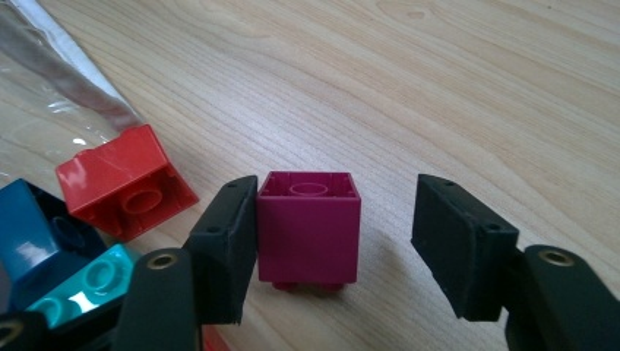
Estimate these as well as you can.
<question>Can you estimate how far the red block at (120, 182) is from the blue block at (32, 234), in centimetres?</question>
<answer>2.6</answer>
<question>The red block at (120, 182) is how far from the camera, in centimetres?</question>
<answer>9.7</answer>
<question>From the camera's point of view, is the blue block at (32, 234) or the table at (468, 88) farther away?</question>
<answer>table</answer>
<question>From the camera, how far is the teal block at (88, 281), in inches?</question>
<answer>3.6</answer>
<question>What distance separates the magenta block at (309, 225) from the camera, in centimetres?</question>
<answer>8.2</answer>
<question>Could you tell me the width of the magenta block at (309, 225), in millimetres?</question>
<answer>26</answer>
